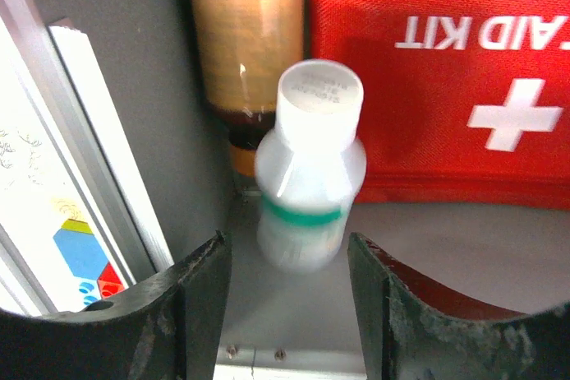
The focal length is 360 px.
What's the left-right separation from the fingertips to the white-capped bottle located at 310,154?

right by 0.7 cm

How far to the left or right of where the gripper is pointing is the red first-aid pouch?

right by 8.8 cm

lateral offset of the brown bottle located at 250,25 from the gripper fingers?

left by 1.4 cm

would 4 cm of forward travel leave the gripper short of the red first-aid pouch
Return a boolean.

true

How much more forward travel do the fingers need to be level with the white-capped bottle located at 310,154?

0.8 cm

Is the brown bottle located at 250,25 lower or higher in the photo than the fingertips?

higher

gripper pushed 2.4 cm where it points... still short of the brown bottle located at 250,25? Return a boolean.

true

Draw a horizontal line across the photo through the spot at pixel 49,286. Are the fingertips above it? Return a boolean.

true

